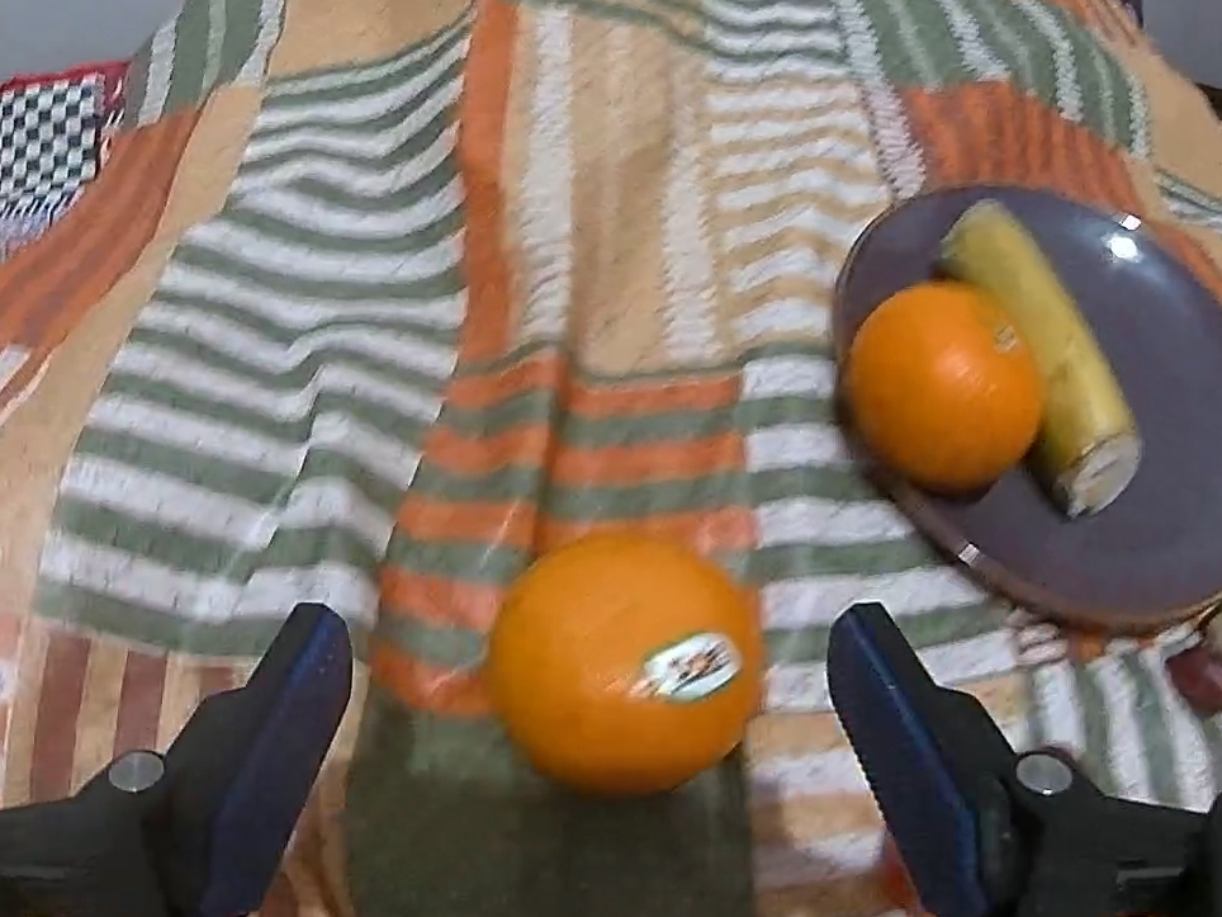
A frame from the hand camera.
Q1. How wide must the gripper open to fit around the big orange at <623, 655>? I need it in cm. A rough figure will do.
A1. I'd put it at 6 cm.

Q2. Which sits in front relative to the camera, the cloth at <467, 225> or the big orange at <623, 655>?
A2. Pretty sure it's the big orange.

Q3. Find the depth of the purple plate. I need it in cm. A rough figure will do.
A3. The camera is 21 cm from the purple plate.

